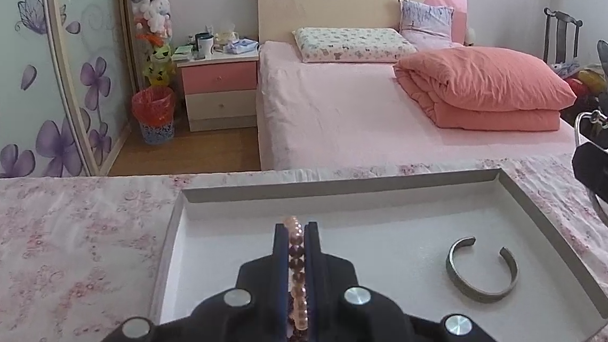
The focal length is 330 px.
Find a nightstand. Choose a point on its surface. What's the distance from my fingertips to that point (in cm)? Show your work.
Where the fingertips would meet: pixel (295, 239), depth ≈ 13.1 cm
Nightstand: pixel (218, 85), depth ≈ 181.1 cm
Ahead = object depth - fingertip depth = 181.1 - 13.1 = 168.0 cm
Right of the fingertips ≈ -44.1 cm
Down from the fingertips ≈ -42.2 cm
Total distance = √(ahead² + right² + down²) = √(168.0² + (-44.1)² + (-42.2)²) = 178.7 cm
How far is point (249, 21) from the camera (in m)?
1.980
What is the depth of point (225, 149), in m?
1.783
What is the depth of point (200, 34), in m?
1.891
